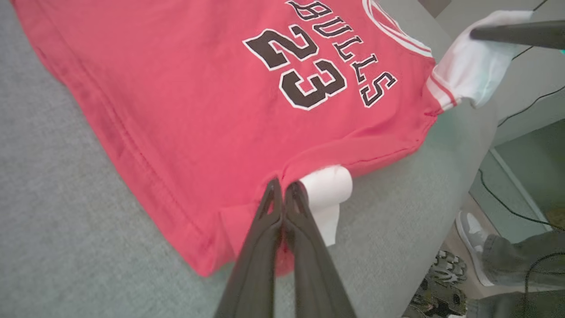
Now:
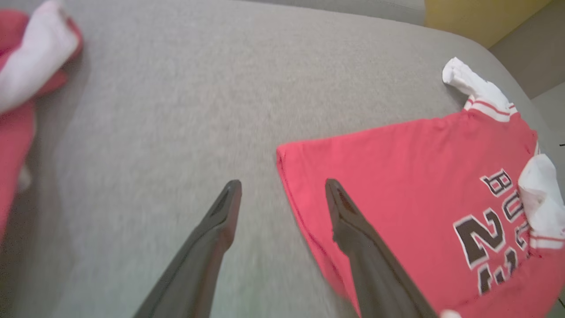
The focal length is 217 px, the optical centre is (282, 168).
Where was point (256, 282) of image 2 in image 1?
[74, 297]
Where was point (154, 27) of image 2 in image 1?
out of view
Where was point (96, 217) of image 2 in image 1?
out of view
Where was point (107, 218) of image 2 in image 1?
out of view
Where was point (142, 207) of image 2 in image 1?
out of view
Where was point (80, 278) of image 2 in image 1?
out of view
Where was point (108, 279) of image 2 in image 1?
out of view
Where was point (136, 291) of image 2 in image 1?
out of view
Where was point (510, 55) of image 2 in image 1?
out of view
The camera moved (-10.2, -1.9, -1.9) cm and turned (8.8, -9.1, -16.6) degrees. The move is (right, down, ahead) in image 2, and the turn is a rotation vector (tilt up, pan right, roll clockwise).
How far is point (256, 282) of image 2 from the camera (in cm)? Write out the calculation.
Match in image 1: (74, 297)
Lens distortion: too large to triangulate
Estimated depth ≈ 14.5 cm
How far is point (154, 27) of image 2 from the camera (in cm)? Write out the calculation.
Match in image 1: out of view, so can't triangulate
Estimated depth ≈ 20.7 cm
